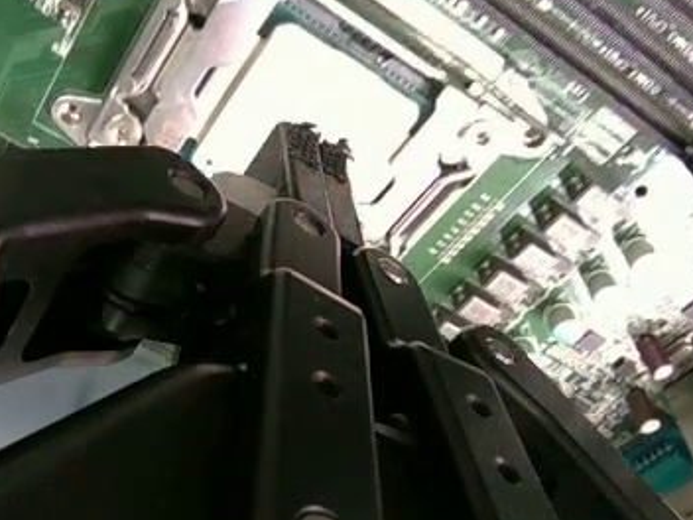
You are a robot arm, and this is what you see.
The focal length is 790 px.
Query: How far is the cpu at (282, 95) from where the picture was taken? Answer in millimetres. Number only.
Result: 178
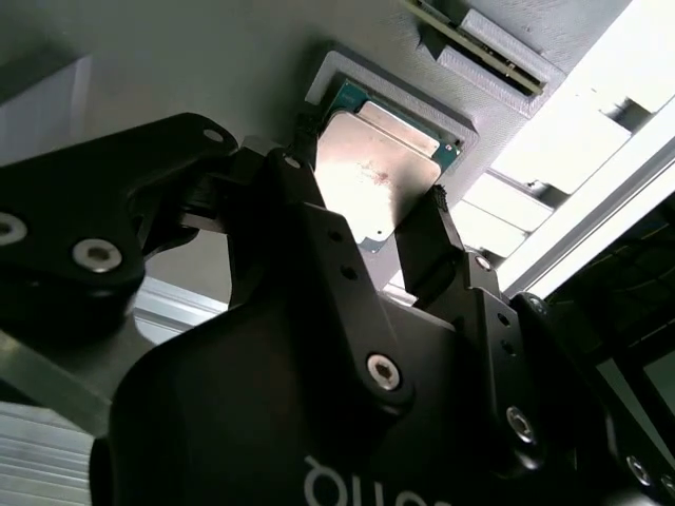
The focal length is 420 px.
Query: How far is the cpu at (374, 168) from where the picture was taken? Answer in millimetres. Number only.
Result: 146
